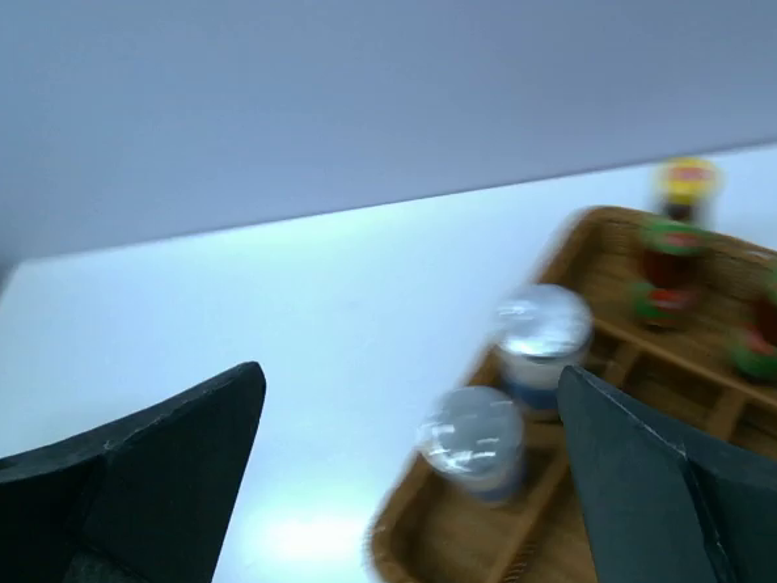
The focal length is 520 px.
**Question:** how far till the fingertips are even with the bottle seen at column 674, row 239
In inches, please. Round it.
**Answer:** 8 in

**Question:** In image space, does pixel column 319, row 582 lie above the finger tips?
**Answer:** no

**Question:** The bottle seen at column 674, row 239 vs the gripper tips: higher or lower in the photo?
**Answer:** higher

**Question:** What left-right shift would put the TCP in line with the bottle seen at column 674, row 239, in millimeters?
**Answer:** right: 189 mm

